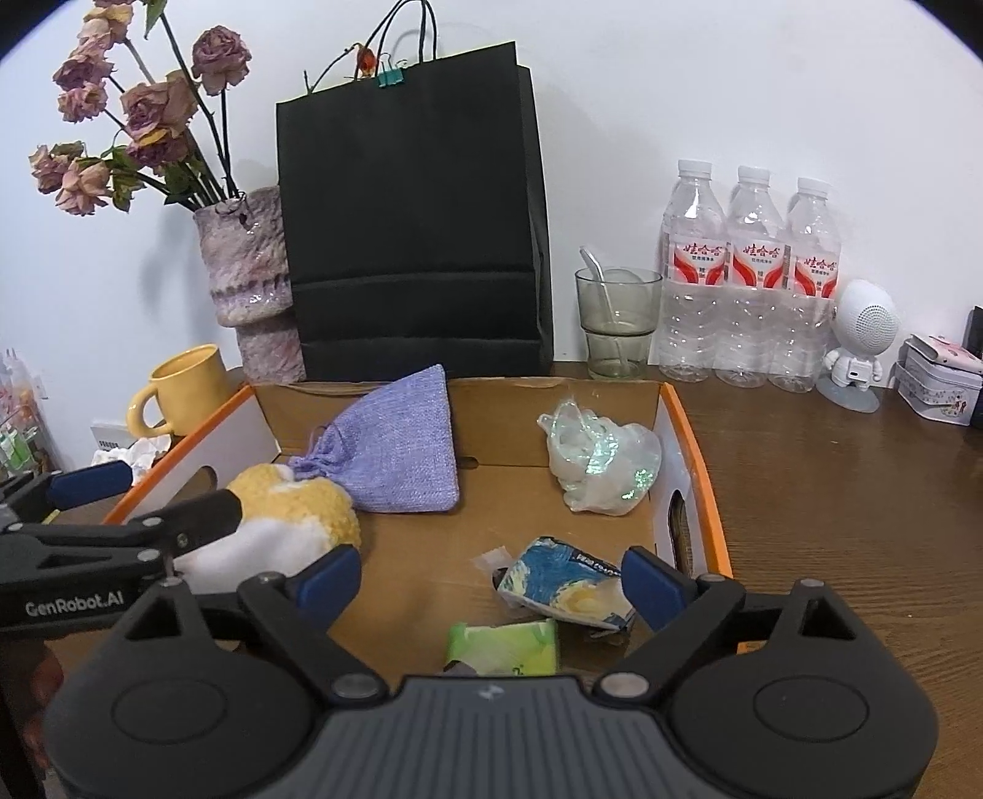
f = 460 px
**Should I tell a person facing the camera to turn to their left from the blue-and-yellow packet at (564, 584) to find the purple pouch? Answer in JSON.**
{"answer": "no"}

**If a robot sorting these two by position mixed up its rule and ordered them left-to-right instead of right-to-left, which comes first, the purple pouch or the blue-and-yellow packet at (564, 584)? Answer in JSON.**
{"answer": "the purple pouch"}

**To push the box at (688, 444) off the farther of the photo's left and right edges, which side of it do I poke, right or left? Answer in JSON.**
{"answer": "right"}

